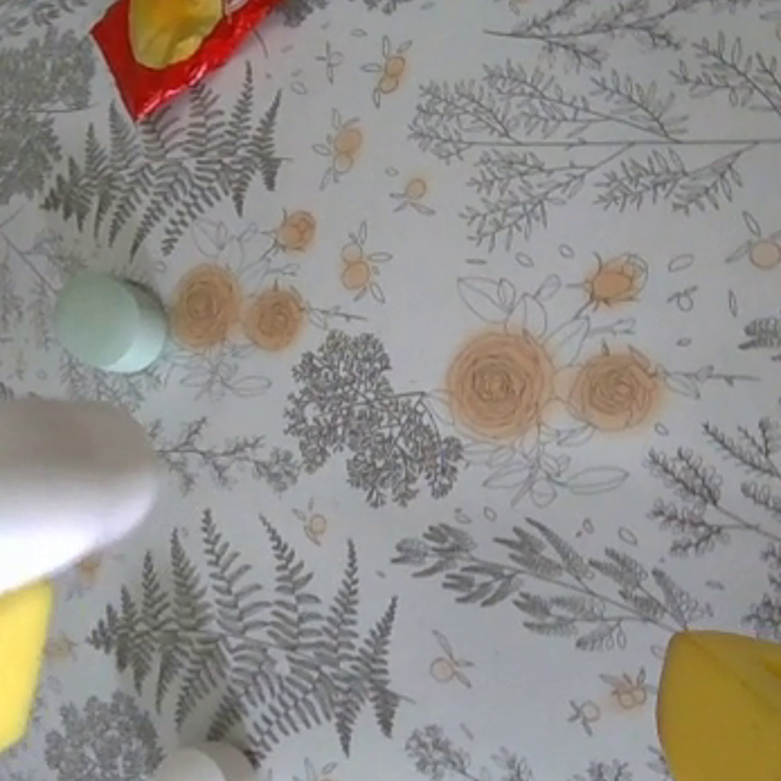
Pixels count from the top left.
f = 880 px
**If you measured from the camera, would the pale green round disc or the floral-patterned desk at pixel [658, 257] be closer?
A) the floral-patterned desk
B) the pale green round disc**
A

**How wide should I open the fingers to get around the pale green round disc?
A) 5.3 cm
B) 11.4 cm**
A

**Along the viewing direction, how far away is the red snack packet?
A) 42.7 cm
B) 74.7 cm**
A

